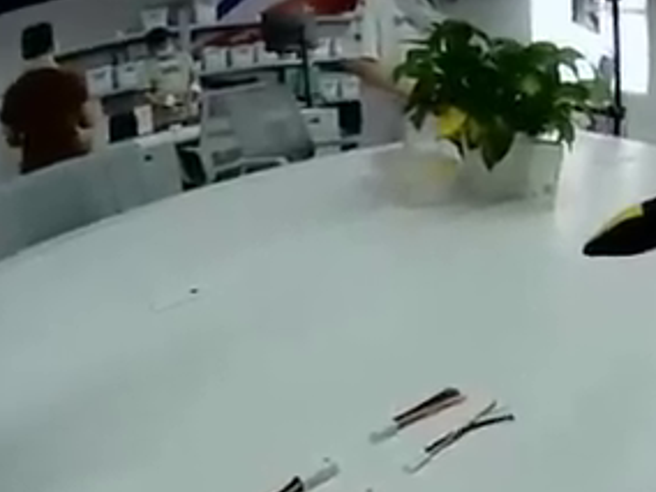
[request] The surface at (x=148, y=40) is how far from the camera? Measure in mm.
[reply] 4679 mm
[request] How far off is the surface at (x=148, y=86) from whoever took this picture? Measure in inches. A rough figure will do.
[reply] 176 in
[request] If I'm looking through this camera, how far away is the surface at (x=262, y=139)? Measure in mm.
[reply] 2886 mm
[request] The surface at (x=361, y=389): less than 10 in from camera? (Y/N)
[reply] N
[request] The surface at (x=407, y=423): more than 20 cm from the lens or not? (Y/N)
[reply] Y
